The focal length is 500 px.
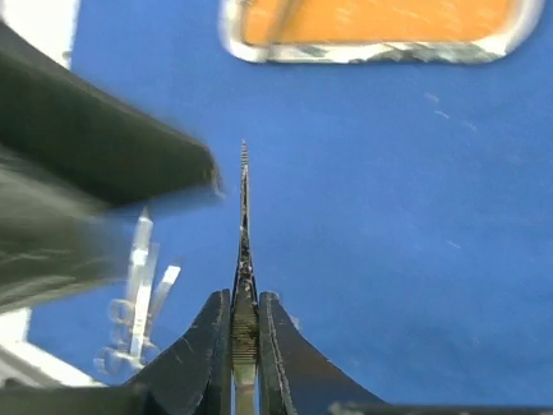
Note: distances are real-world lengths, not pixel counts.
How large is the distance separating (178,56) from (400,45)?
0.23 meters

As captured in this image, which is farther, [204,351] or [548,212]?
[548,212]

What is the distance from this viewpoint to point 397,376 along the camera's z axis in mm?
379

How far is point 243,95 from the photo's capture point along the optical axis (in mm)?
475

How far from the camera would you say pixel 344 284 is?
40.6cm

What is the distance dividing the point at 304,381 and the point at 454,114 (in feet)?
1.10

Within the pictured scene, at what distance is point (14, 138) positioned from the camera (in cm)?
13.6

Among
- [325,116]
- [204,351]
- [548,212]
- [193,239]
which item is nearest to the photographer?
[204,351]

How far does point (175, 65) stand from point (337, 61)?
18.3 cm

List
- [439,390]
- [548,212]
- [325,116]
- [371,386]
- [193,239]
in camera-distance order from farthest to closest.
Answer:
[193,239] → [325,116] → [371,386] → [439,390] → [548,212]

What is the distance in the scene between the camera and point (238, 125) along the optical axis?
475 mm

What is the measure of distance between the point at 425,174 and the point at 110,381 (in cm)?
39.6

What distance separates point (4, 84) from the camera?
131 millimetres

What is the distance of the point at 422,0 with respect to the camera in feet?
1.30

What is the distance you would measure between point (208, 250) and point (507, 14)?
30.8 centimetres

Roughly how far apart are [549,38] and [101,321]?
1.619 feet

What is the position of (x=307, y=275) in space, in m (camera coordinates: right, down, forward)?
(0.026, 0.057, 0.423)

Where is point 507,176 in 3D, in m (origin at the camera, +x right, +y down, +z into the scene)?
(0.159, -0.021, 0.356)

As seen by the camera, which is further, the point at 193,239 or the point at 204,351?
the point at 193,239

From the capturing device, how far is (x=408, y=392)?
375mm

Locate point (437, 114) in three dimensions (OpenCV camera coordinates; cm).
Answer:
(11.9, -6.9, 38.4)

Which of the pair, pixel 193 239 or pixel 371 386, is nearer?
pixel 371 386

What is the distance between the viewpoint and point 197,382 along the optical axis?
0.08m
